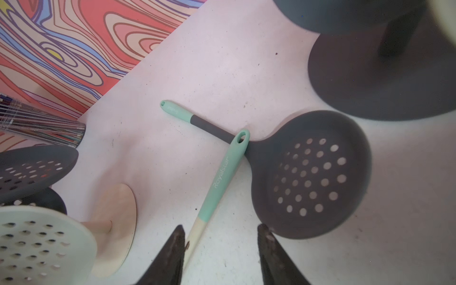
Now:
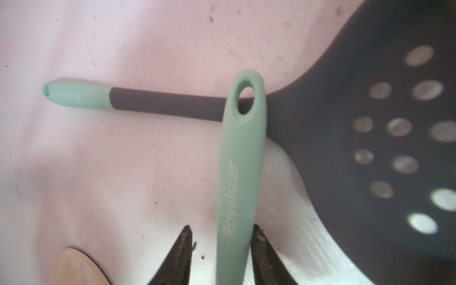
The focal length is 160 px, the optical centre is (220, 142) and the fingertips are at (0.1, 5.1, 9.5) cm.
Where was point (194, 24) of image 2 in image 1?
[237, 105]
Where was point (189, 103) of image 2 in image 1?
[222, 133]
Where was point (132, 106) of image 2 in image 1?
[198, 125]
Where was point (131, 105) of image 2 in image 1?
[198, 124]
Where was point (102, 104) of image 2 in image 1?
[185, 119]
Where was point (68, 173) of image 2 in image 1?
[147, 143]
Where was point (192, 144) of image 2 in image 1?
[215, 151]
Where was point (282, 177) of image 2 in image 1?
[248, 177]
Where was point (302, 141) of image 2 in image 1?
[258, 164]
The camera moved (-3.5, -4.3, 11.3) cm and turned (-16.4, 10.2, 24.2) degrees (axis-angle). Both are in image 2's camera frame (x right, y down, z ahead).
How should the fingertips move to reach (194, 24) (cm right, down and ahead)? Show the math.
Same point in image 1: (237, 105)
Lens distortion: small
With the camera's turn undone = (237, 105) rotated by (16.4, -10.2, -24.2) degrees = (180, 55)
Parallax in y = 55 - 24 = 31 px
Pixels from centre = 55 - 142 = -87 px
Depth = (focal length · move down - pixels from centre · move ahead) / parallax = (160 · (-4.3) - (-87) · 11.3) / 31 = (-688 - (-983.1)) / 31 = 295.1 / 31 = 9.5 cm
Right of the camera ≈ -1.5 cm
Down from the camera ≈ -6.5 cm
From the fingertips = (right, down, depth) - fingertips = (-1.5, -6.5, 9.5) - (0.1, 5.1, 9.5) = (-1.6, -11.6, 0.0) cm
Would the fingertips close on that exact spot? no
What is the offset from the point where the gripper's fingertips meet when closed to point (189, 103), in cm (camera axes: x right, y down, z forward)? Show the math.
Same point in image 1: (222, 133)
Lens distortion: small, but non-square pixels can throw off triangulation
Depth ≈ 10.3 cm
Right of the camera ≈ -2.0 cm
Down from the camera ≈ -2.3 cm
From the fingertips = (right, down, depth) - fingertips = (-2.0, -2.3, 10.3) - (0.1, 5.1, 9.5) = (-2.1, -7.4, 0.8) cm
Would the fingertips close on that exact spot? no
